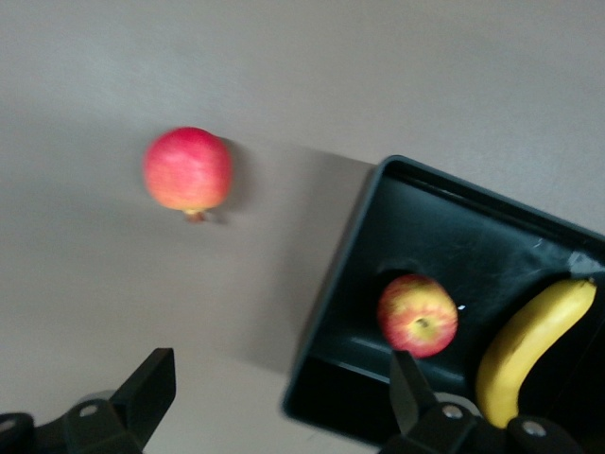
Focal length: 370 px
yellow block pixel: not in this picture
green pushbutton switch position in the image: not found
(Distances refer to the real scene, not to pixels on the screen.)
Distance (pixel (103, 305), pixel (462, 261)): 394 mm
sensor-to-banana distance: 346 mm
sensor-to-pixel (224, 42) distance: 345 mm
